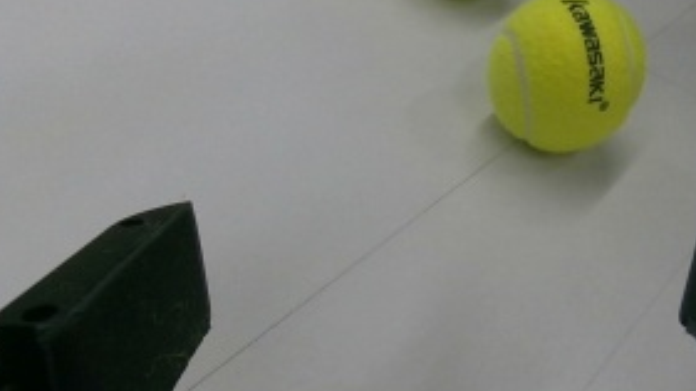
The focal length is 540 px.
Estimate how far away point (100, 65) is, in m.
0.267
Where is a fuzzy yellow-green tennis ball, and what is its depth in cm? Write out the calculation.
Pixel: (565, 63)
Edges: (502, 33), (632, 105)
Apparent span = √((632 - 502)² + (105 - 33)²) = 149 px
Physical span ≈ 6.0 cm
Distance from the camera = focal length × physical span / apparent span = 540 × 6.0 / 149 = 21.7 cm
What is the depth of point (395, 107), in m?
0.262
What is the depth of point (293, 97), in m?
0.262
